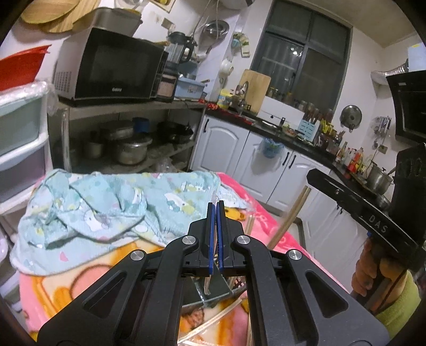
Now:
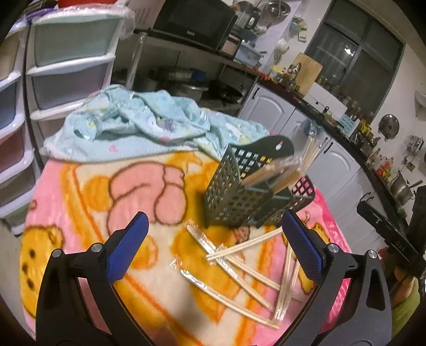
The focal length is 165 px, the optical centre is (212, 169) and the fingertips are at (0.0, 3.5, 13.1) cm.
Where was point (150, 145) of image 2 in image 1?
[92, 247]
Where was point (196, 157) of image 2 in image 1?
[138, 248]
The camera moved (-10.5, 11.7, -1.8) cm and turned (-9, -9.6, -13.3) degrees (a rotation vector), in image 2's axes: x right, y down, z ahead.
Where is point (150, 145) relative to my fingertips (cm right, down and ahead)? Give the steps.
Match in image 1: (92, 247)
Lens distortion: too large to triangulate
Depth ~ 33.4 cm
Right of the camera ~ -13.5 cm
Down from the camera ~ -5.2 cm
From the fingertips = (right, down, depth) - fingertips = (-13.5, -5.2, 33.4) - (0.0, 3.5, 13.1) = (-13.5, -8.7, 20.3) cm
Would closing now pinch that exact spot? no
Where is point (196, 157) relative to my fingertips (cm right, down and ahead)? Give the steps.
Match in image 1: (138, 248)
Lens distortion: too large to triangulate
Depth ~ 37.8 cm
Right of the camera ~ -3.9 cm
Down from the camera ~ -2.8 cm
From the fingertips = (right, down, depth) - fingertips = (-3.9, -2.8, 37.8) - (0.0, 3.5, 13.1) = (-3.9, -6.3, 24.7) cm
Would closing now pinch that exact spot? no
